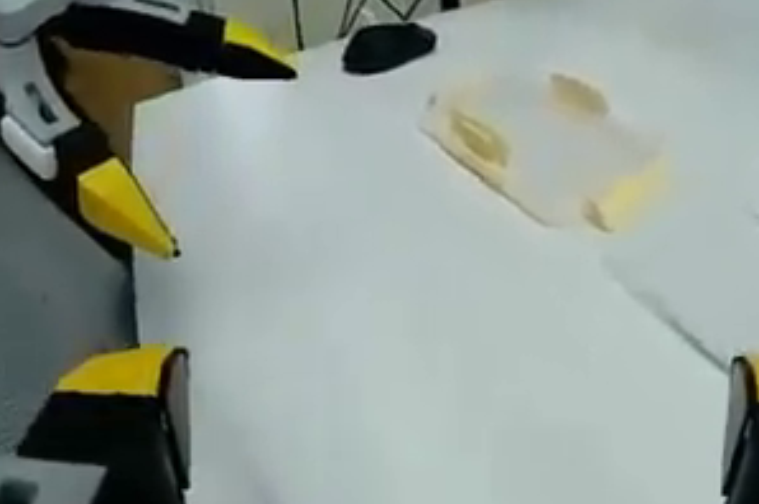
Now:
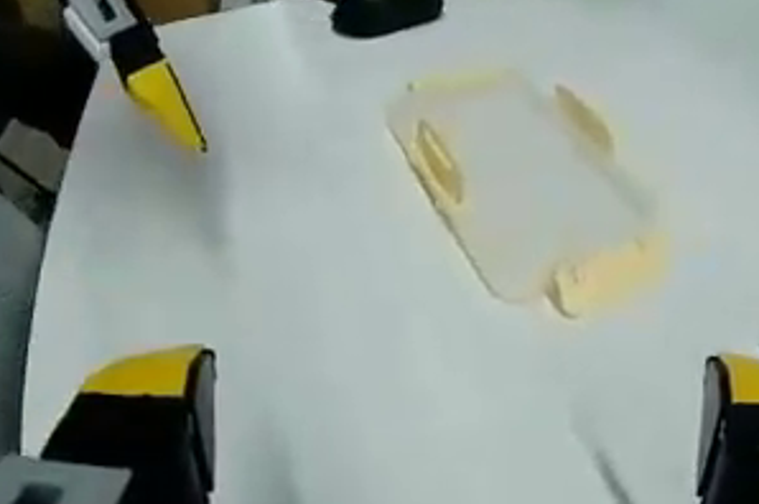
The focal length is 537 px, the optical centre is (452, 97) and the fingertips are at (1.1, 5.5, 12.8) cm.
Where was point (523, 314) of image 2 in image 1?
[569, 234]
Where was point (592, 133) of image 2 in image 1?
[588, 105]
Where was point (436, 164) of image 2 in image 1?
[477, 142]
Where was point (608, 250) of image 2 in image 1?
[626, 181]
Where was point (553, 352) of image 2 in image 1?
[597, 254]
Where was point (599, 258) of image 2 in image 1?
[621, 188]
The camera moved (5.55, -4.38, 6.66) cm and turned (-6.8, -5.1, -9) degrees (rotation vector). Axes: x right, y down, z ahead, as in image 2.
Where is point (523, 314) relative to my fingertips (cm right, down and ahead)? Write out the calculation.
In image 1: (569, 234)
Lens distortion: small
With the camera's turn undone = (569, 234) rotated by (6.8, 5.1, 9) degrees = (598, 190)
Disparity in y = 190 − 314 = -124 px
Pixels from centre = 190 − 97 = 93 px
Depth = (focal length × move down − pixels from centre × move ahead) / disparity = (537 × (-4.38) − 93 × 6.66) / (-124) = (-2352.06 − 619.38) / (-124) = -2971.44 / (-124) = 24.0 cm
Right of the camera ≈ 3.4 cm
Down from the camera ≈ 10.3 cm
Offset = (right, down, depth) − fingertips = (3.4, 10.3, 24.0) − (1.1, 5.5, 12.8) = (2.3, 4.8, 11.2) cm
Between the fingers? no
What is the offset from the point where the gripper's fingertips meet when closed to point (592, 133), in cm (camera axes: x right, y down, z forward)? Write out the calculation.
In image 1: (588, 105)
Lens distortion: small
With the camera's turn undone = (588, 105) rotated by (6.8, 5.1, 9) degrees = (643, 66)
Disparity in y = 66 − 133 = -67 px
Pixels from centre = 66 − 97 = -31 px
Depth = (focal length × move down − pixels from centre × move ahead) / disparity = (537 × (-4.38) − (-31) × 6.66) / (-67) = (-2352.06 − (-206.46)) / (-67) = -2145.6 / (-67) = 32.0 cm
Right of the camera ≈ 8.5 cm
Down from the camera ≈ 2.2 cm
Offset = (right, down, depth) − fingertips = (8.5, 2.2, 32.0) − (1.1, 5.5, 12.8) = (7.4, -3.3, 19.2) cm
Between the fingers? no
